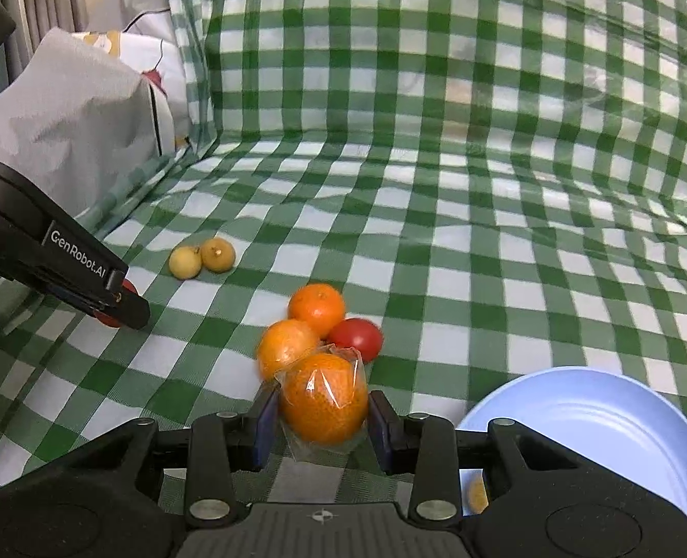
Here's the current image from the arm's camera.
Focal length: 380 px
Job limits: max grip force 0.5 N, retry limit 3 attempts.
**Could you estimate how far the bare mandarin at (317, 309) is from the camera? A rough figure will do.**
Roughly 24 centimeters from the viewpoint.

**Which of the spot at pixel (252, 388) and the spot at pixel (418, 167) is the camera farther from?**
The spot at pixel (418, 167) sits farther back.

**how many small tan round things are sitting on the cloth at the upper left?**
There are two of them.

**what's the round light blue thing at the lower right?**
It's a plate.

**Quick one: the spot at pixel (450, 201) nearer the lens than the blue plate at (610, 411)? Return a boolean.**
false

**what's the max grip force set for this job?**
0.5 N

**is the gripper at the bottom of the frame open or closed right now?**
It's closed around an orange fruit.

